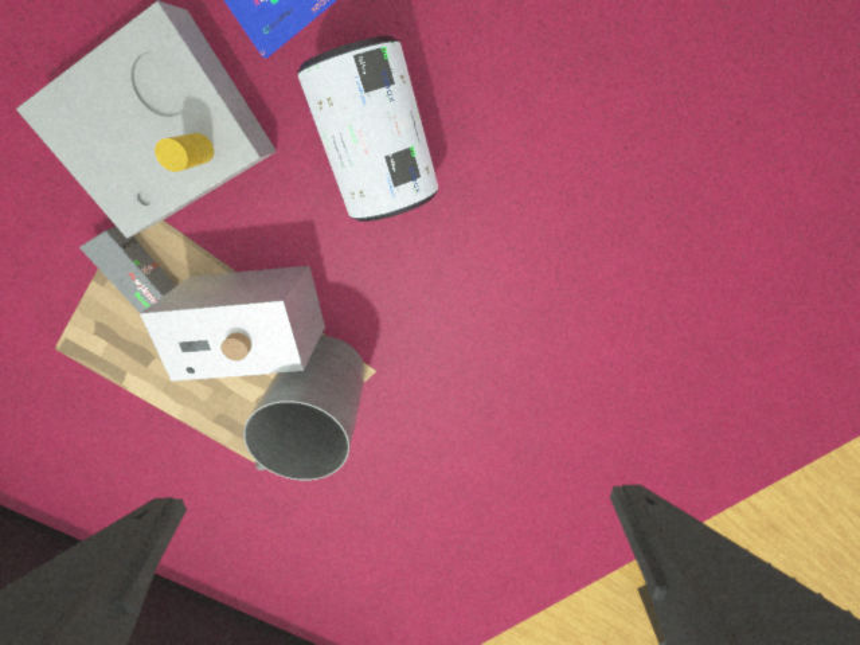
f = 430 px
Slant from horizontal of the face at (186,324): 0°
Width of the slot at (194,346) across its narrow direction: 1 cm
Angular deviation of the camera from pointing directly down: 28°
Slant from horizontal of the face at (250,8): 0°
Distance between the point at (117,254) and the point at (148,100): 14 cm
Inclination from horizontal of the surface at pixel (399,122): 42°
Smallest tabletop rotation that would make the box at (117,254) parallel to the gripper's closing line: 64°
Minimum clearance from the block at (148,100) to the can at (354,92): 5 cm
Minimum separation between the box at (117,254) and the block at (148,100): 2 cm
